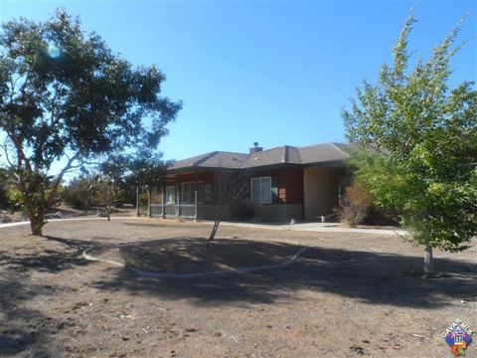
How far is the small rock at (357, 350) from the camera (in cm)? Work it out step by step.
Edges: (350, 347), (364, 353)
Physical size ≈ 17.2 cm
Apparent size = sqrt((364 - 350)^2 + (353 - 347)^2) = 15 px
Focal length ≈ 450 px
Depth = focal length * physical size / apparent size = 450 * 17.2 / 15 = 516.0 cm
